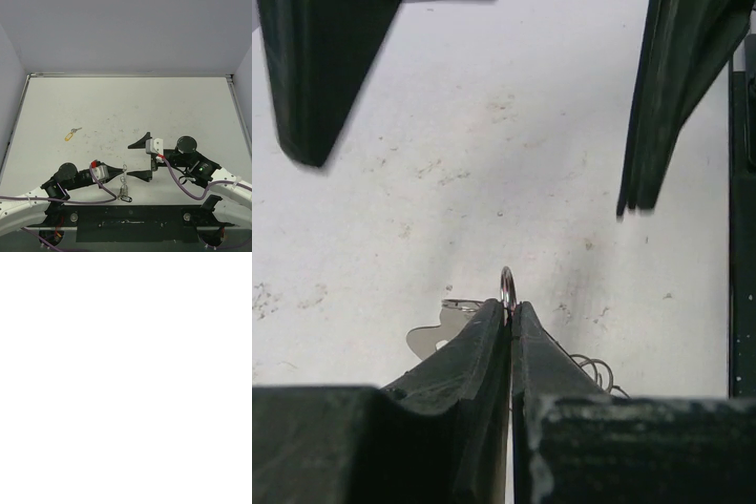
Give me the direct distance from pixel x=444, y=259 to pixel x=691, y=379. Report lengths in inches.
7.8 in
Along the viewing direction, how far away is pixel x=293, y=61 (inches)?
It's roughly 4.5 in from the lens.
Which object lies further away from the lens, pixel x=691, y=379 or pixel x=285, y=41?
pixel x=691, y=379
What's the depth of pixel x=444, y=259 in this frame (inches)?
The depth is 14.2 in.
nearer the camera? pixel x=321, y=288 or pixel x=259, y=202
It looks like pixel x=321, y=288 is nearer.
